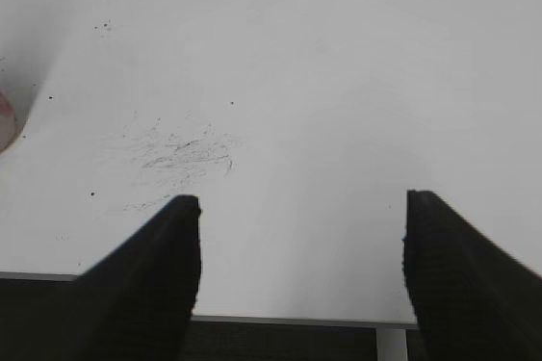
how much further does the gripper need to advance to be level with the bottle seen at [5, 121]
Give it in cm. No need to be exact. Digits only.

27

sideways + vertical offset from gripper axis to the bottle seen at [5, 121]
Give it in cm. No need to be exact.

25 left, then 9 down

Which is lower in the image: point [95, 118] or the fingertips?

the fingertips

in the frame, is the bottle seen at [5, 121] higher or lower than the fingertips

higher

